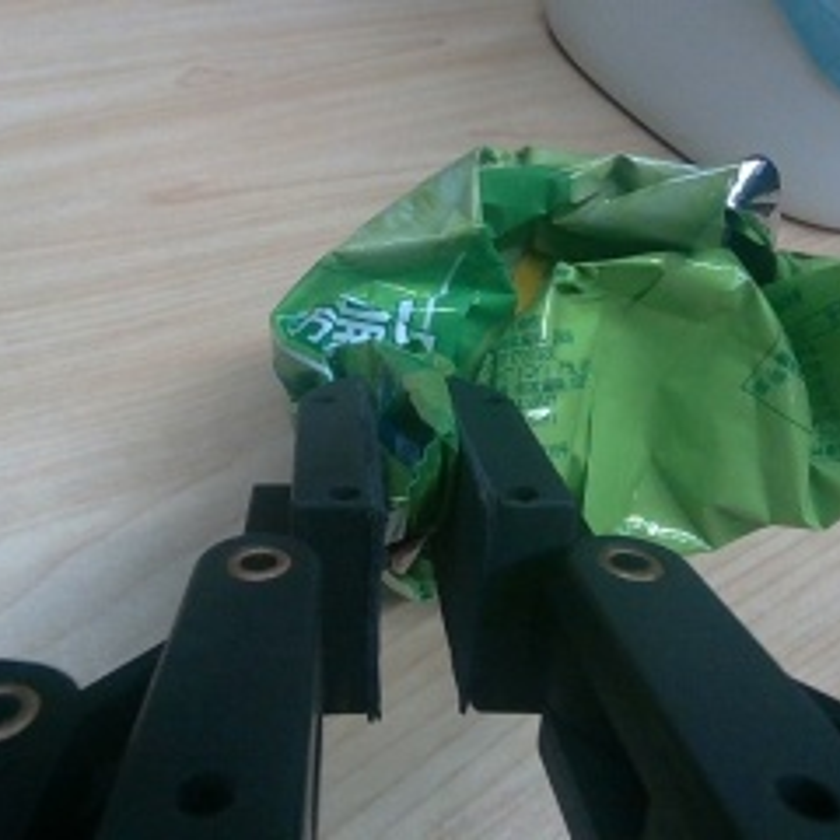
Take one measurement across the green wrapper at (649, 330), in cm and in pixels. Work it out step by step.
True span: about 6.8 cm
Endpoints: (620, 156), (687, 549)
Apparent span = sqrt((687 - 620)^2 + (549 - 156)^2) = 399 px
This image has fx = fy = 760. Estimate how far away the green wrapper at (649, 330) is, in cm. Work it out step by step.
Depth = focal length * true span / apparent span = 760 * 6.8 / 399 = 13.0 cm
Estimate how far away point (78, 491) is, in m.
0.166
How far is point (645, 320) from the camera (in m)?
0.127
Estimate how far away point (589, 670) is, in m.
0.068
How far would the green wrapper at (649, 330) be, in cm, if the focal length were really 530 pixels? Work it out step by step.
Depth = focal length * true span / apparent span = 530 * 6.8 / 399 = 9.0 cm
